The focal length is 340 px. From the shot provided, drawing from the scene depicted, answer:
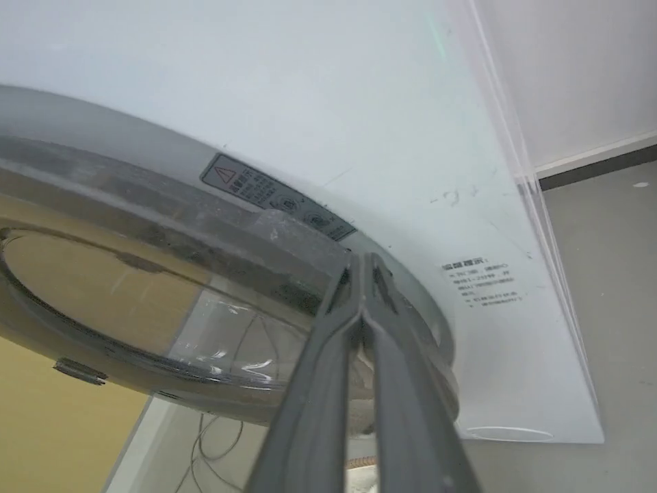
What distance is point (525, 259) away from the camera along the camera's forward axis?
151 millimetres

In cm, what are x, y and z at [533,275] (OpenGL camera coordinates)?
(10.2, -1.4, -15.9)

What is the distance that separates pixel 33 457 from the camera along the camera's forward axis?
86.9 cm

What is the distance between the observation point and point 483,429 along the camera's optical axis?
429mm

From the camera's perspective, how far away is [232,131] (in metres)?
0.127

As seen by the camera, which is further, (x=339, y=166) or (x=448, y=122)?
(x=339, y=166)

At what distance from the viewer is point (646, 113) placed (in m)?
0.535

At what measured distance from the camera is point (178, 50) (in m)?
0.107

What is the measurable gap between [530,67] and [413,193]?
0.573m

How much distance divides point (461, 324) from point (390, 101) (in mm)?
157

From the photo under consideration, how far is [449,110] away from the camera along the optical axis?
0.337 ft

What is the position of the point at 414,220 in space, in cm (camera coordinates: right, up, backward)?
(3.8, 1.1, -14.5)

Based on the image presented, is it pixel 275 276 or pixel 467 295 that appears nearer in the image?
pixel 275 276

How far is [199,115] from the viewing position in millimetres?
124

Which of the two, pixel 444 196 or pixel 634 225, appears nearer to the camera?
pixel 444 196

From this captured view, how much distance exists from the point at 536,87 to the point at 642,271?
1.205 feet

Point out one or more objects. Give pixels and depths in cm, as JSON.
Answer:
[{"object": "door", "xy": [125, 206], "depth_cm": 11.0}]

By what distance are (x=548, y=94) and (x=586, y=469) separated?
0.596m
